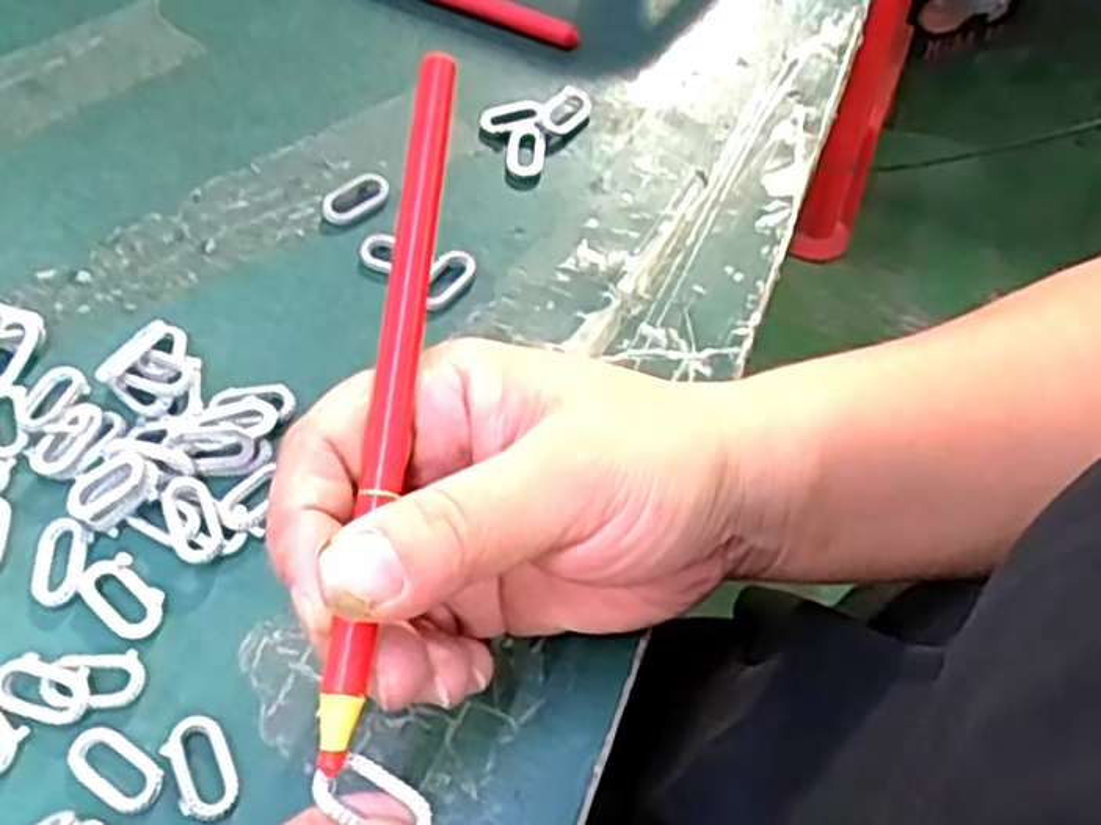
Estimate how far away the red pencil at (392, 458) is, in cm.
21.6
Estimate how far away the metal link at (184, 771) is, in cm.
23.9
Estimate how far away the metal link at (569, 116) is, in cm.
37.2
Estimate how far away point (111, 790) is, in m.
0.236
